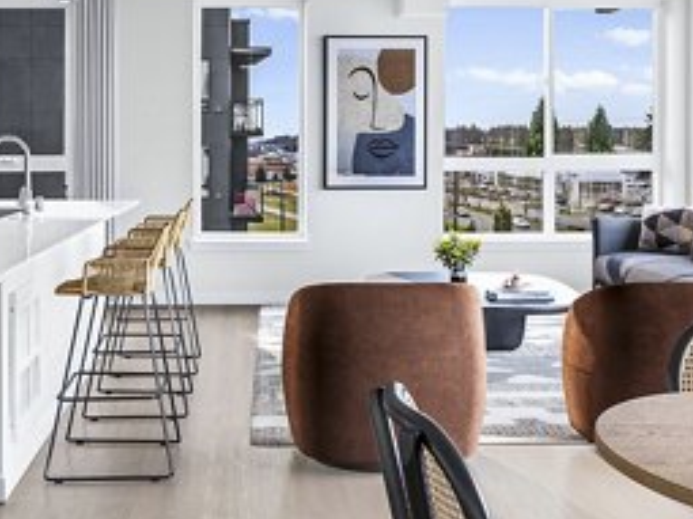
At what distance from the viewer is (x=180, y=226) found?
16.5 feet

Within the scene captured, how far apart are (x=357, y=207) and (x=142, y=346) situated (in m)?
2.18

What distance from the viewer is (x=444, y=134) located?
7.47m

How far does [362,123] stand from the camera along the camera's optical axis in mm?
7311

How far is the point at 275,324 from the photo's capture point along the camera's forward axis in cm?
656

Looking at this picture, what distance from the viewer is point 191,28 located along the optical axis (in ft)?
23.1

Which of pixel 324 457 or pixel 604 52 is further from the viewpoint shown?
pixel 604 52

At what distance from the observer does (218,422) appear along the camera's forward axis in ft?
14.4

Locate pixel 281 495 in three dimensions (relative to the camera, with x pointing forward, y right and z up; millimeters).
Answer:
(3512, -234, -814)

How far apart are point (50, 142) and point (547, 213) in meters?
3.83

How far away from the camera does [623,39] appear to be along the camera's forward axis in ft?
25.5

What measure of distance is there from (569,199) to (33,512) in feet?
17.9

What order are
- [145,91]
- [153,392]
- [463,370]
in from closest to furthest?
[463,370]
[153,392]
[145,91]

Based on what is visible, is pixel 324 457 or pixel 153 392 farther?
pixel 153 392

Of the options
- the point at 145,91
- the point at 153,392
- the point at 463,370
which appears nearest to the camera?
the point at 463,370

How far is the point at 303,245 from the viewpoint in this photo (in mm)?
7382

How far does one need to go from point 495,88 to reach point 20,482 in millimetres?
5181

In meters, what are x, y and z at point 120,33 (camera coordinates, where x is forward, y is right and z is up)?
(6.97, -1.65, 1.65)

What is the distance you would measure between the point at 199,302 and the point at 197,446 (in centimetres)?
331

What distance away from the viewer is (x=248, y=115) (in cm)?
733

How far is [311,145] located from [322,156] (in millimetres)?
119

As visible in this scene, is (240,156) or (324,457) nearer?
(324,457)

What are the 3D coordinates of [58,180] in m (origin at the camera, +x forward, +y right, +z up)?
(7.15, -2.14, 0.58)
